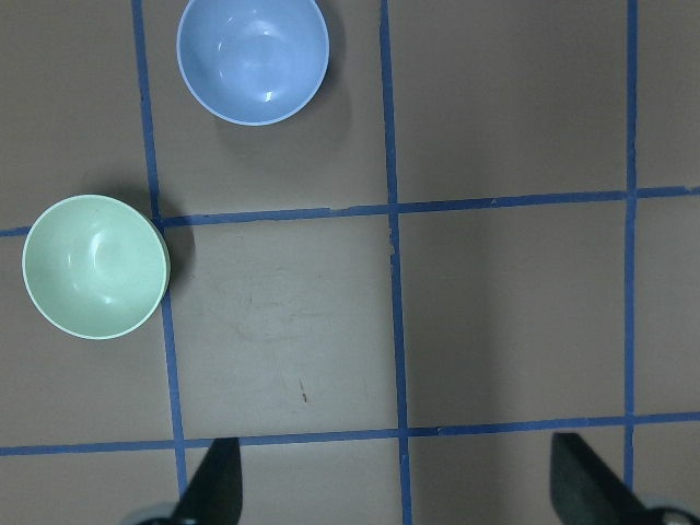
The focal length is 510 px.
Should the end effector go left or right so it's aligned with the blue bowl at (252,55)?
left
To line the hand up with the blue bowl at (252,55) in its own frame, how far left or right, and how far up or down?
left 114 mm and up 222 mm
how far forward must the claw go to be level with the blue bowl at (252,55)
361 mm
